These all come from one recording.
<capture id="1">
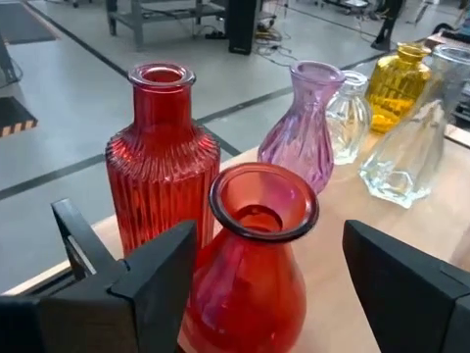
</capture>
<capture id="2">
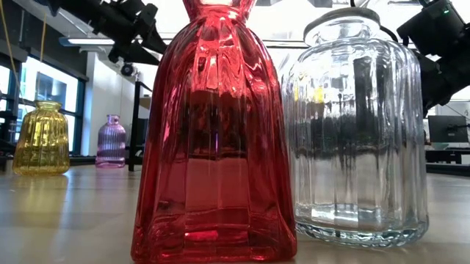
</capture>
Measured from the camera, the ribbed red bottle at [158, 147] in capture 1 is 15 centimetres away.
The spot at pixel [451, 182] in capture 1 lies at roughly 31 centimetres from the camera.
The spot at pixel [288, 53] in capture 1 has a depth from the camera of 352 centimetres.
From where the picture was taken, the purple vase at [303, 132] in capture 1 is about 22 centimetres away.
